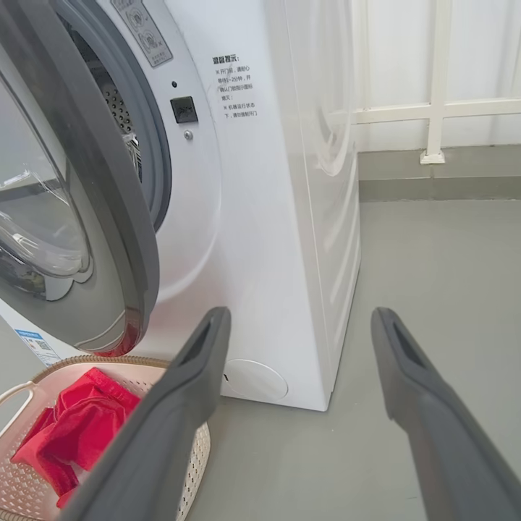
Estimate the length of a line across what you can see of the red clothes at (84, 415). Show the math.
Actual size ≈ 14.1 cm
Edges: (40, 475), (112, 379)
Apparent size = √((112 - 40)² + (475 - 379)²) = 120 px
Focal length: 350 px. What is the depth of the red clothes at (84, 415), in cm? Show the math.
Depth = focal length × actual size / apparent size = 350 × 14.1 / 120 = 41.1 cm
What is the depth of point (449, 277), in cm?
71.8
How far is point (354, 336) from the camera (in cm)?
62.5
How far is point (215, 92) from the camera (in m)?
0.27
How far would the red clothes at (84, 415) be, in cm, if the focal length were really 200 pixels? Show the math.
Depth = focal length × actual size / apparent size = 200 × 14.1 / 120 = 23.5 cm
